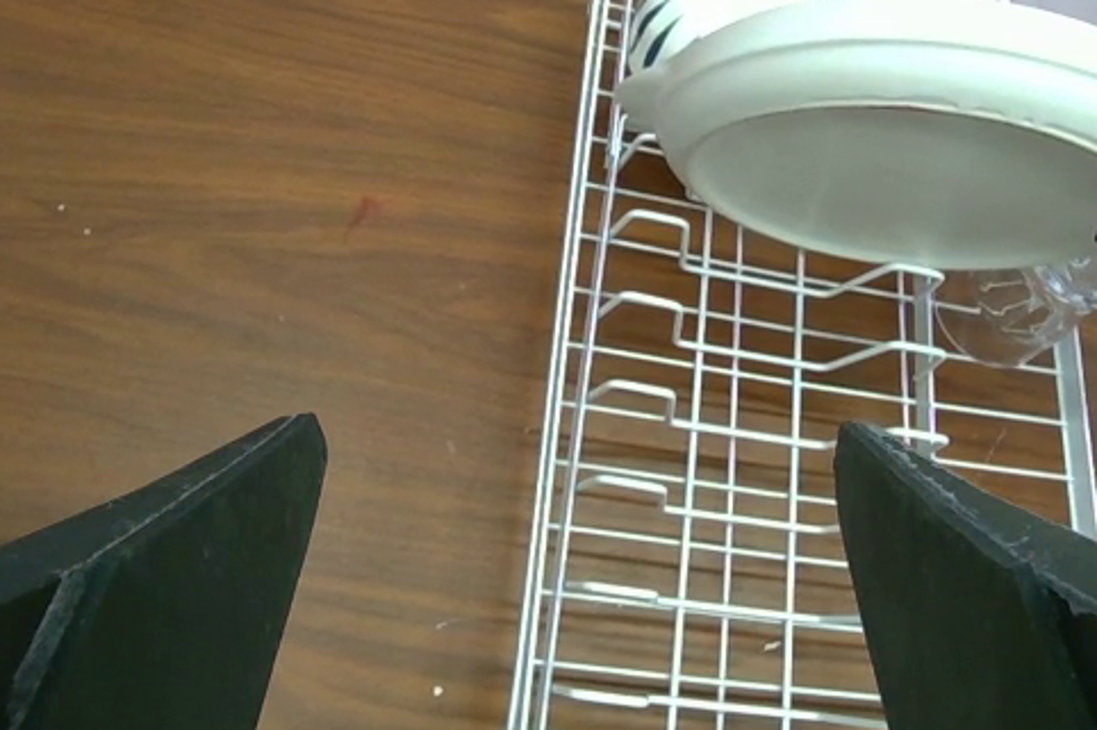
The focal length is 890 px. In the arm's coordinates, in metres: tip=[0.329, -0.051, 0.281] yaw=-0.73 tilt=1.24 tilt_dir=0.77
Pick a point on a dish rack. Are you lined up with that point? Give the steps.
Dish rack: at (693, 694)
Where the gripper would land if lowered straight down: (478, 576)
Gap right in the image: about 0.096 m
Gap up in the image: about -0.049 m
Image right, in the arm's axes = (cos(yaw), sin(yaw)) = (cos(-0.73), sin(-0.73)) = (0.745, -0.667)
Image up, in the arm's axes = (-sin(yaw), cos(yaw)) = (0.667, 0.745)
Move = gap right * image right + gap up * image up = 0.096 * (0.745, -0.667) + (-0.049) * (0.667, 0.745) = (0.039, -0.101) m
Target = tip + move = (0.329, -0.051) + (0.039, -0.101) = (0.368, -0.152) m
Length of the move = sqrt(0.039^2 + (-0.101)^2) = 0.108 m
Lined up (within 0.02 m)? 0.108 >= 0.02, so no
